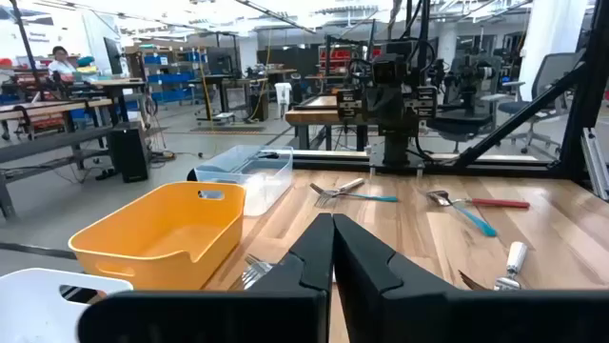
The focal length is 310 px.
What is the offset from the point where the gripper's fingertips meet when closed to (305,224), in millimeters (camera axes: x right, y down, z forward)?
(-11, 65, 408)

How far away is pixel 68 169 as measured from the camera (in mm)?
3692

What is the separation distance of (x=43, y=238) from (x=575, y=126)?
3.014m

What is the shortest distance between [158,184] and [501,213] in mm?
3249

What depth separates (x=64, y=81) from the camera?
346.8 centimetres

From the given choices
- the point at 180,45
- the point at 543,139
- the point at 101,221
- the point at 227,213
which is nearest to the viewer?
the point at 101,221

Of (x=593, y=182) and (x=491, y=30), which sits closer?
(x=593, y=182)

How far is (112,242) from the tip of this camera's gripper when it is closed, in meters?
0.375

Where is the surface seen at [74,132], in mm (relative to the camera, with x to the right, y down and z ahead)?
(-2532, -449, 3334)

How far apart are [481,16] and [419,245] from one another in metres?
5.053

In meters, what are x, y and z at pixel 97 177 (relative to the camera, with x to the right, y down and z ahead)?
(-2.355, 0.041, 3.445)

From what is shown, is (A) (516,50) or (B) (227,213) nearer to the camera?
(B) (227,213)

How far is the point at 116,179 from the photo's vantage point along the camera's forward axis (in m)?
3.397

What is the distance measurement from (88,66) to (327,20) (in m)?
3.535

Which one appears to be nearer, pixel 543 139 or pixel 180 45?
pixel 543 139

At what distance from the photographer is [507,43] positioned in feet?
14.160

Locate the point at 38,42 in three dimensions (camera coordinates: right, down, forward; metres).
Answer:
(-3.768, -1.849, 4.294)

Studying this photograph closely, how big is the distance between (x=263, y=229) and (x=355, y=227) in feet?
1.416

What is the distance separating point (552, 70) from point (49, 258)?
4.855m

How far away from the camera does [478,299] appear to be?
35mm

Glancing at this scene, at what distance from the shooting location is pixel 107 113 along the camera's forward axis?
3793mm

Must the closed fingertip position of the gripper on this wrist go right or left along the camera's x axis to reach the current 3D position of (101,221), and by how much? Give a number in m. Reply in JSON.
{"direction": "left", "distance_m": 0.257}

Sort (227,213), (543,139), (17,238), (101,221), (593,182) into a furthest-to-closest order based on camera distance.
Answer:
(543,139) > (17,238) > (593,182) > (227,213) > (101,221)

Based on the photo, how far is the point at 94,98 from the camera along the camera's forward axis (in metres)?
3.474

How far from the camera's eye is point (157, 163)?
3.855 meters

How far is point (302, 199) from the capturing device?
61.8 cm

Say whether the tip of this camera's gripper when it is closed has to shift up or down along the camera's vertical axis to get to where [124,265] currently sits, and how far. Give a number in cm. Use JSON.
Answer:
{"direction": "down", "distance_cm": 7.5}
